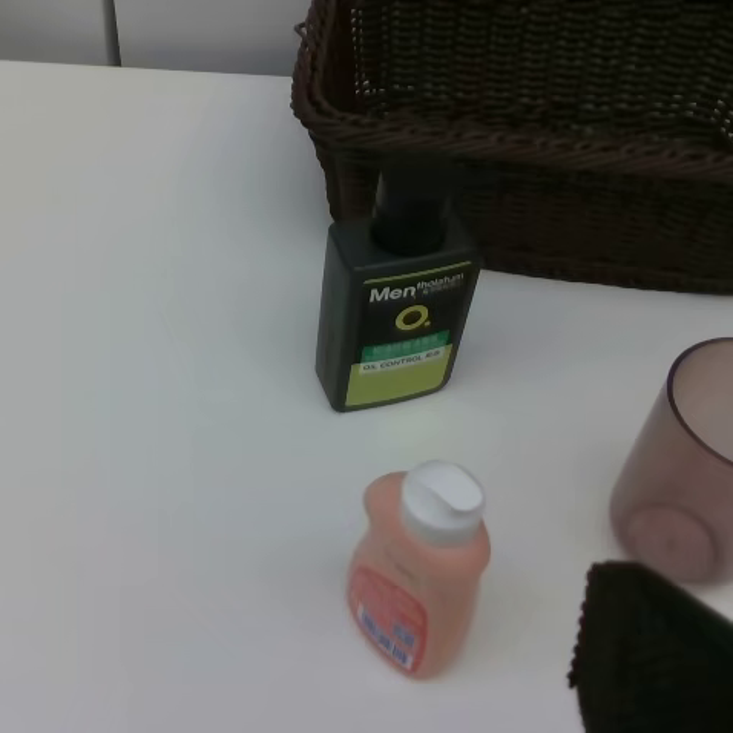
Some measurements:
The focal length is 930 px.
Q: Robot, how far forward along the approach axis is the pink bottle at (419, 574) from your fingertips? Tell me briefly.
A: The pink bottle at (419, 574): 21.4 cm.
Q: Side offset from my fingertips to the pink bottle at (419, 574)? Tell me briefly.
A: Close to 6.6 cm to the right.
